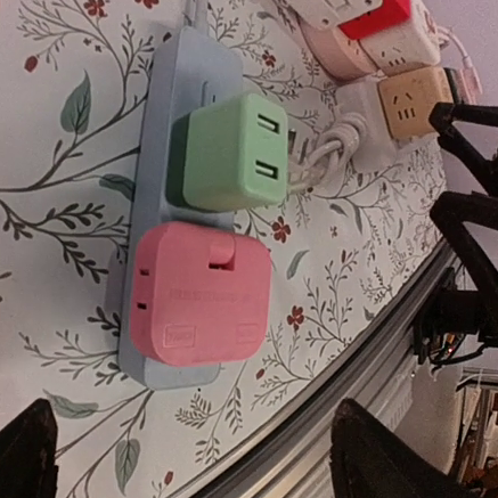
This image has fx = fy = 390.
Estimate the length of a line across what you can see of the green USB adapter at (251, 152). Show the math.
True span ≈ 4.0 cm
Endpoints: (186, 151), (287, 154)
Apparent span = √((287 − 186)² + (154 − 151)²) = 101 px
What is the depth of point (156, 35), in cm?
19.9
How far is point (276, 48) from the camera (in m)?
0.27
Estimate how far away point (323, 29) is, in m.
0.27
